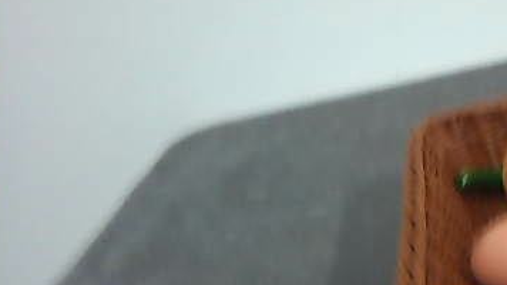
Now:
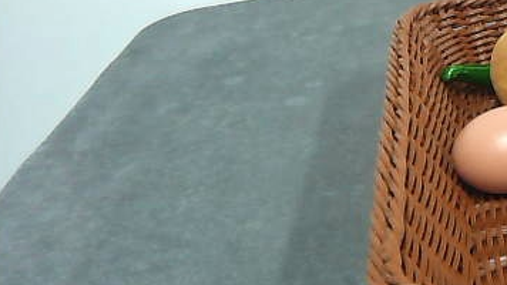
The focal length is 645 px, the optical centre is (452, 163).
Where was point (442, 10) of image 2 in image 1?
[454, 122]
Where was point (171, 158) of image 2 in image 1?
[198, 274]
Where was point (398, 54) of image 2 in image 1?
[413, 170]
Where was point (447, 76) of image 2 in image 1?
[462, 185]
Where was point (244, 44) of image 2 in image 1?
[267, 156]
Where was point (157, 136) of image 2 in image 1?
[184, 251]
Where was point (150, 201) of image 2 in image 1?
out of view
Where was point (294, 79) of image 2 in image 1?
[315, 189]
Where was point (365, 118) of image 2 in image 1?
[384, 226]
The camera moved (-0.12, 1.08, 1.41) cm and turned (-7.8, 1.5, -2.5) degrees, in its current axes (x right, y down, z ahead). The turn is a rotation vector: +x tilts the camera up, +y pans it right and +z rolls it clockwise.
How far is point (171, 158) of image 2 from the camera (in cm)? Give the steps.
In image 1: (198, 274)
Lens distortion: small
Corrected for the turn = (198, 274) rotated by (7.8, -1.5, 2.5) degrees = (179, 174)
Shift in y = 174 − 158 = 16 px
Pixels from centre = 174 − 163 = 11 px
Depth = (focal length × move down − pixels from centre × move ahead) ÷ shift = (645 × 1.08 − 11 × 1.41) ÷ 16 = (696.6 − 15.51) ÷ 16 = 681.09 ÷ 16 = 42.6 cm
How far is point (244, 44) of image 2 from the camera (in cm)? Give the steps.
In image 1: (267, 156)
Lens distortion: small
Corrected for the turn = (267, 156) rotated by (7.8, -1.5, 2.5) degrees = (249, 58)
Shift in y = 58 − 44 = 14 px
Pixels from centre = 58 − 163 = -105 px
Depth = (focal length × move down − pixels from centre × move ahead) ÷ shift = (645 × 1.08 − (-105) × 1.41) ÷ 14 = (696.6 − (-148.05)) ÷ 14 = 844.65 ÷ 14 = 60.3 cm
